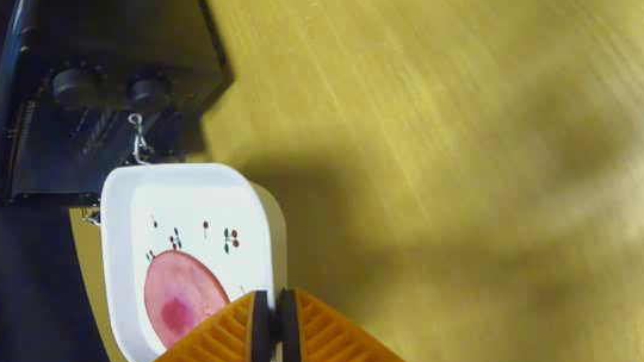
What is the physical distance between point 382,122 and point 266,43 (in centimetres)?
13.5

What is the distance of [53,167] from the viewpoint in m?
0.333

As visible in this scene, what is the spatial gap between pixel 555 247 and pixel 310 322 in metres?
0.146

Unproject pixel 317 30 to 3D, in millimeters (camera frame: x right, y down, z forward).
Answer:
(-1, -127, 269)

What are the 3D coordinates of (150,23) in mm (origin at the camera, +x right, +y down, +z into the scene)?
(-138, -146, 272)

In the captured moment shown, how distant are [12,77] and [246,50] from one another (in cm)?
20.0

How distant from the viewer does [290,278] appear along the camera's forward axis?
323mm

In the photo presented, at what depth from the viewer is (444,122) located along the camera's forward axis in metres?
0.221

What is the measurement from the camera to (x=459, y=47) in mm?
205

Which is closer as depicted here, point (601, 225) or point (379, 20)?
point (601, 225)

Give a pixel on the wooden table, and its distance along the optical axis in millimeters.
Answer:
[520, 87], 187 millimeters

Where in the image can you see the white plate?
[192, 217]

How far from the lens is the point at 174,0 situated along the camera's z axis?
0.307 meters

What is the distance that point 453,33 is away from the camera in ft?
0.679

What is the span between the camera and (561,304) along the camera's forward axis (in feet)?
0.612

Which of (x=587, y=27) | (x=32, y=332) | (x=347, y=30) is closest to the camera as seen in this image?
(x=587, y=27)

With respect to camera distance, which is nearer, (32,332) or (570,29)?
(570,29)

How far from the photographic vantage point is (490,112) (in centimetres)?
20.1

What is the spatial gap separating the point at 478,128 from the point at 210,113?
255 mm
